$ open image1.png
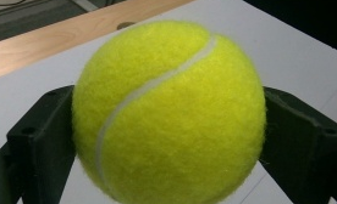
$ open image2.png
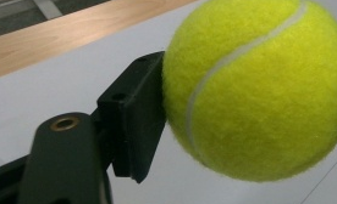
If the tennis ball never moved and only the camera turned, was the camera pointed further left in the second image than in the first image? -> yes
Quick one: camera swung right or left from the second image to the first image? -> right
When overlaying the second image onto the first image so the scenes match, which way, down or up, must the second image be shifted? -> down
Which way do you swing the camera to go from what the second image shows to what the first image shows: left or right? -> right
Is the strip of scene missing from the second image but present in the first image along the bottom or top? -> top
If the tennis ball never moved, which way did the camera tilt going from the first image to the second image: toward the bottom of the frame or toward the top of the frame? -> toward the bottom of the frame
